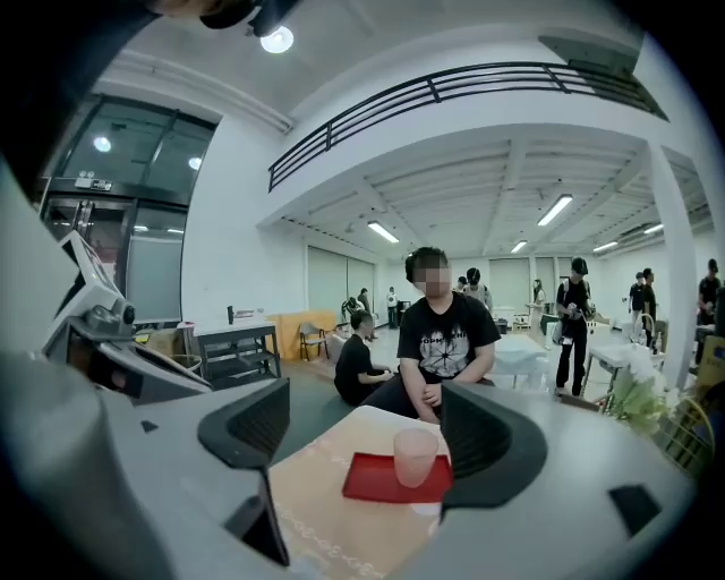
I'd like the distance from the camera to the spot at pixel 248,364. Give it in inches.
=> 50.4
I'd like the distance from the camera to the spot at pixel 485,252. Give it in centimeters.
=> 419.1
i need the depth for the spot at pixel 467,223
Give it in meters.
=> 3.321
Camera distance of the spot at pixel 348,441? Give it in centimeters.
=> 33.6
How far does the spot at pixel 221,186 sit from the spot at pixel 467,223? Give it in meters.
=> 4.837
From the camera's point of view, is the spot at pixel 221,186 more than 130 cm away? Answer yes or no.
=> yes
